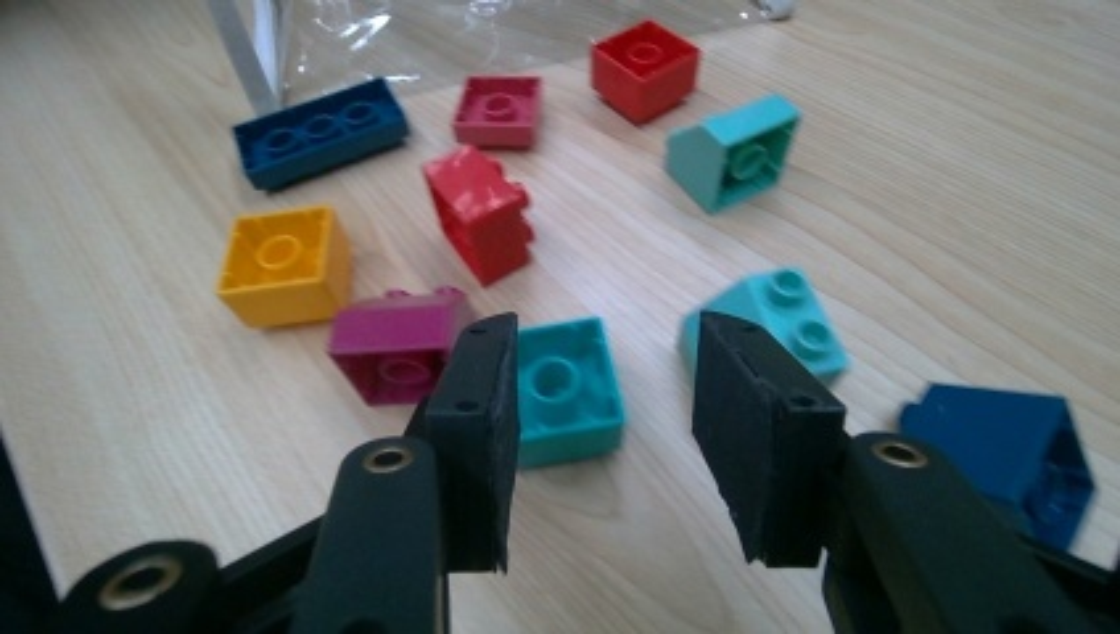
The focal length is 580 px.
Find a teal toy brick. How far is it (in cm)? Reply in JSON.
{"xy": [725, 154], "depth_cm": 18.2}
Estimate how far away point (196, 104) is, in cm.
25.9
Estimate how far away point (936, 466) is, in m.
0.065
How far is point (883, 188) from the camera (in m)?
0.207
